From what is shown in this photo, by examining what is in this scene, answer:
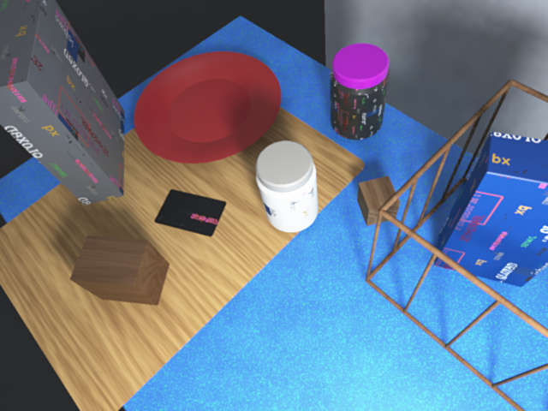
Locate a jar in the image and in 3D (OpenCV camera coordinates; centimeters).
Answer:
[359, 90], at (10.2, -13.9, 49.1)

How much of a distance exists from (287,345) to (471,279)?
222mm

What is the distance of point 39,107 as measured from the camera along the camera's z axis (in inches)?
16.53

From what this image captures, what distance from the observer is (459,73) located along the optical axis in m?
0.76

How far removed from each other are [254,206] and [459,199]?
24.9 centimetres

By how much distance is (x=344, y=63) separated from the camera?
494 mm

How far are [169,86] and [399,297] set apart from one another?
0.47 m

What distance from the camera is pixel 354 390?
0.41m

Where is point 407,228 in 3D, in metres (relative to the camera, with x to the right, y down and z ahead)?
(0.103, 0.018, 0.316)

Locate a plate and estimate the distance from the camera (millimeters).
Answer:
(207, 107), 634 millimeters

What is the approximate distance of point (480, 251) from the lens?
407 millimetres

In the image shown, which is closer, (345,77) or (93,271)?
(93,271)

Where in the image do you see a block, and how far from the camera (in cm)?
[121, 270], 43.6 cm

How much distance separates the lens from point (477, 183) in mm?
332

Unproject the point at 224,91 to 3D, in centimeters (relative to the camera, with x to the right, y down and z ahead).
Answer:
(-7.8, -18.1, 64.8)

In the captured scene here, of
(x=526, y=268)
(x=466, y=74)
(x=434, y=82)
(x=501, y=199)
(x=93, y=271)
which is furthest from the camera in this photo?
(x=434, y=82)

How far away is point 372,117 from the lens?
1.743 ft

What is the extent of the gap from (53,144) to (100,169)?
6.4 cm

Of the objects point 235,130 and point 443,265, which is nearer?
point 443,265

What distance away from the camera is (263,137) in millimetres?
595
